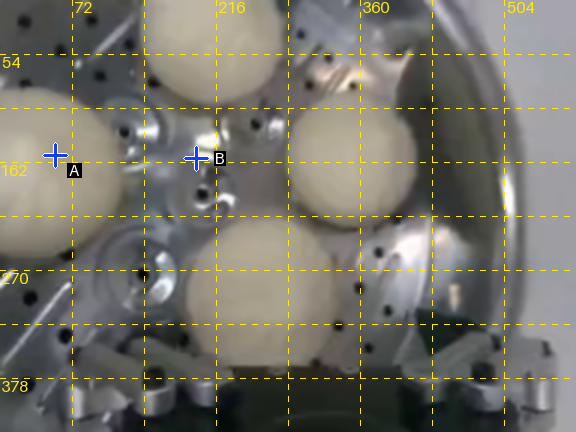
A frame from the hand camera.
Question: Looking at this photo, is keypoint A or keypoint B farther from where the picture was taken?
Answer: keypoint B

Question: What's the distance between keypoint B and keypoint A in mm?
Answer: 82 mm

